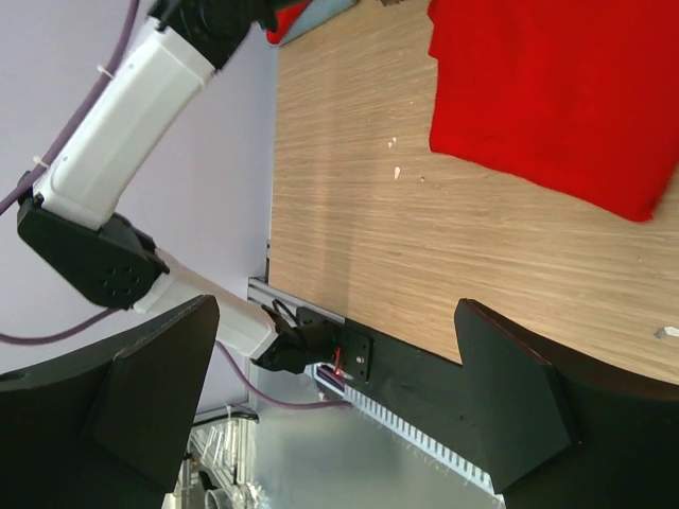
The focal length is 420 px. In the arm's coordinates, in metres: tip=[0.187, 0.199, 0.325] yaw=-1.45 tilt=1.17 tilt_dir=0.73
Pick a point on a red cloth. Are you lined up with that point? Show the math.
Red cloth: at (557, 94)
Spot straight below the gripper: (647, 274)
Error right in the image ≈ -0.063 m
Error up in the image ≈ 0.159 m
Image right, in the arm's axes = (cos(yaw), sin(yaw)) = (cos(-1.45), sin(-1.45)) = (0.121, -0.993)
Image up, in the arm's axes = (-sin(yaw), cos(yaw)) = (0.993, 0.121)
Move = error right × image right + error up × image up = -0.063 × (0.121, -0.993) + 0.159 × (0.993, 0.121) = (0.150, 0.082) m
Goal = tip + move = (0.187, 0.199) + (0.150, 0.082) = (0.337, 0.281) m
Length of the move = √(0.150² + 0.082²) = 0.171 m
Lined up (within 0.02 m)? 0.171 ≥ 0.02, so no
